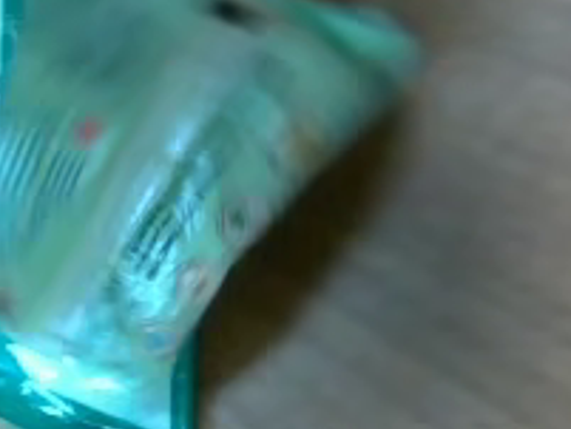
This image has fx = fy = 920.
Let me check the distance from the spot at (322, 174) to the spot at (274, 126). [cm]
Approximately 3.5cm
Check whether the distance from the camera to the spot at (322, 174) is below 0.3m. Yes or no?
Yes
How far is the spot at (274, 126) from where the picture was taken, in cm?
Approximately 18.4cm
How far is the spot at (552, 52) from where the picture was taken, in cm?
Approximately 18.2cm
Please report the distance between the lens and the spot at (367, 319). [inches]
Approximately 8.4in
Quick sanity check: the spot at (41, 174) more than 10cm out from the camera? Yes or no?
Yes
